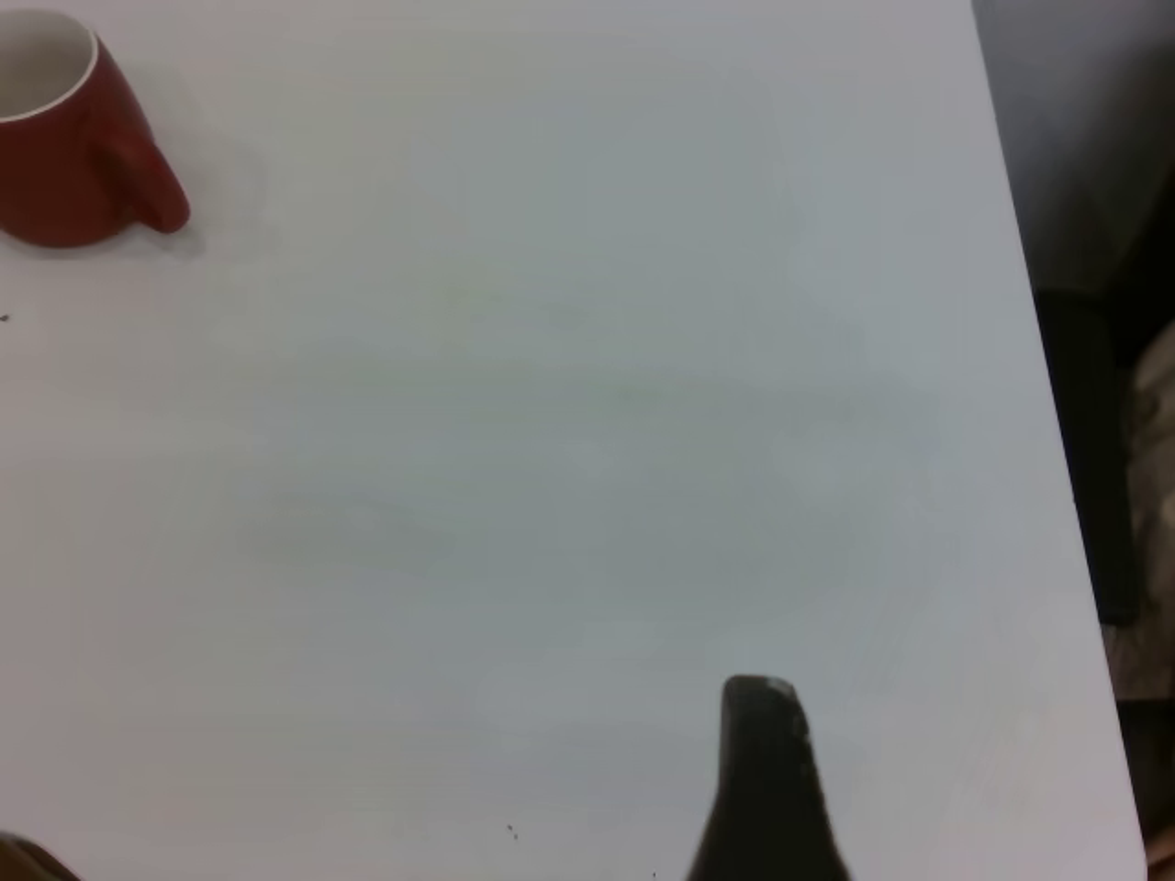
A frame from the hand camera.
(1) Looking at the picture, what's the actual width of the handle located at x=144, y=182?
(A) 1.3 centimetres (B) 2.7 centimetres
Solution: (B) 2.7 centimetres
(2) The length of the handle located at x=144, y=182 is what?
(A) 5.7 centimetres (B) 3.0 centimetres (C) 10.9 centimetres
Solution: (A) 5.7 centimetres
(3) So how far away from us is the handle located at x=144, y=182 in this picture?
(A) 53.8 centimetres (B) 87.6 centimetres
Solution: (A) 53.8 centimetres
